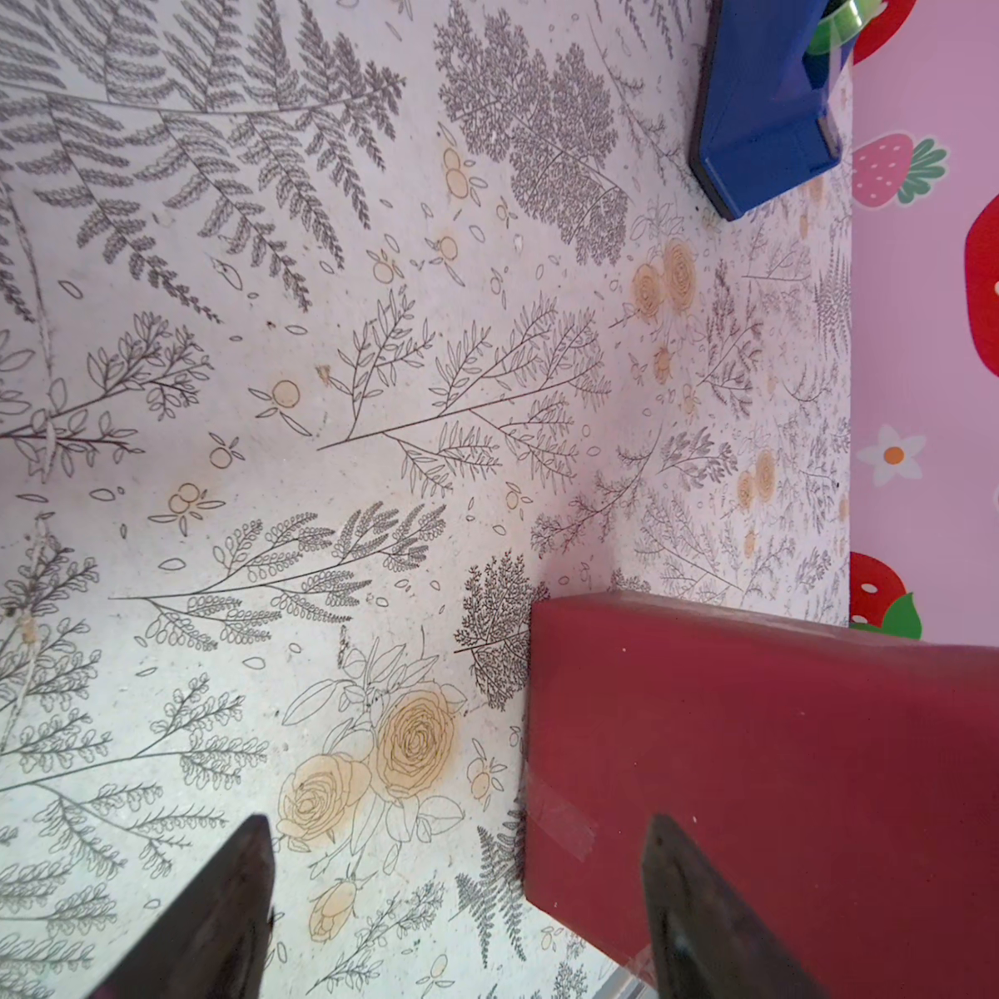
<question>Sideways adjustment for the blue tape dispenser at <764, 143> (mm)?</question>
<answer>right by 177 millimeters</answer>
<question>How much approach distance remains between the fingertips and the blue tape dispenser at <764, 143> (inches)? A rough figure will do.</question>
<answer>12 inches</answer>
